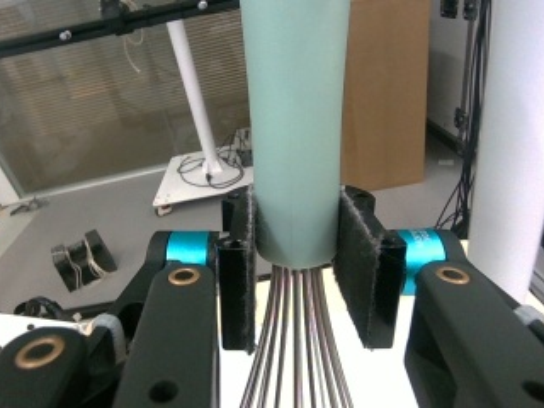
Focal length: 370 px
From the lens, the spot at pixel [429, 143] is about two hundred twenty-two centimetres away.
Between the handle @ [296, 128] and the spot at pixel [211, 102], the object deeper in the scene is the spot at pixel [211, 102].
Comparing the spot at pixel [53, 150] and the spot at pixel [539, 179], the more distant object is the spot at pixel [53, 150].
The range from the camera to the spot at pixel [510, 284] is twelve centimetres.
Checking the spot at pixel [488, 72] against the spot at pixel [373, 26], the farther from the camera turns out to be the spot at pixel [373, 26].
